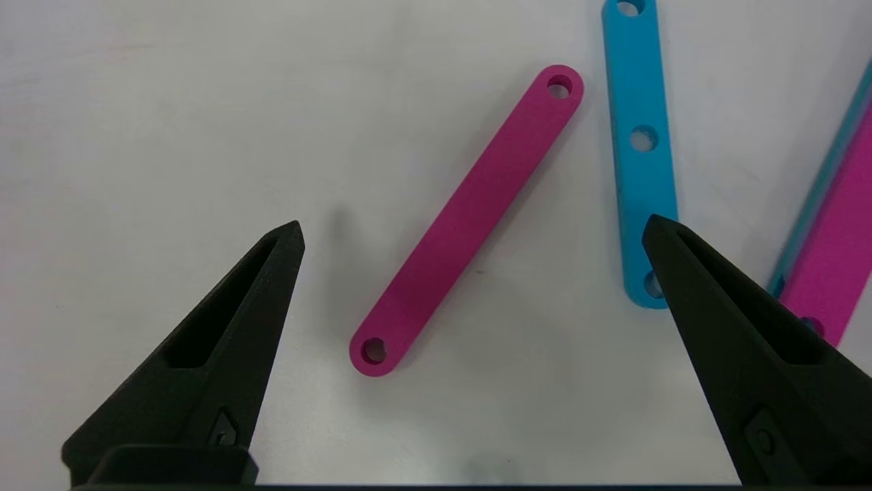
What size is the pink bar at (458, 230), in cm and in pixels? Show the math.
Actual size ≈ 12.8 cm
Edge pixels: (360, 371), (572, 70)
Size in pixels = sqrt((572 - 360)^2 + (371 - 70)^2) = 368 px
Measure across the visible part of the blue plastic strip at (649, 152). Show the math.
Actual size ≈ 1.9 cm
Edge pixels: (614, 156), (670, 151)
Size in pixels = sqrt((670 - 614)^2 + (156 - 151)^2) = 56 px
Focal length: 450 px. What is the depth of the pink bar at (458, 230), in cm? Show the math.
Depth = focal length * actual size / size in pixels = 450 * 12.8 / 368 = 15.7 cm
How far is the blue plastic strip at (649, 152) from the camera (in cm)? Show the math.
Depth = focal length * actual size / size in pixels = 450 * 1.9 / 56 = 15.3 cm
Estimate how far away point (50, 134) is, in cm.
17.2
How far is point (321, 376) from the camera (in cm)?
15.6
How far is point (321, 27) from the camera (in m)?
0.173
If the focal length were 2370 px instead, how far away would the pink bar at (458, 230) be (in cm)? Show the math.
Depth = focal length * actual size / size in pixels = 2370 * 12.8 / 368 = 82.4 cm
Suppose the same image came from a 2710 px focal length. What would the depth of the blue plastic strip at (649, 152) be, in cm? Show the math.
Depth = focal length * actual size / size in pixels = 2710 * 1.9 / 56 = 91.9 cm
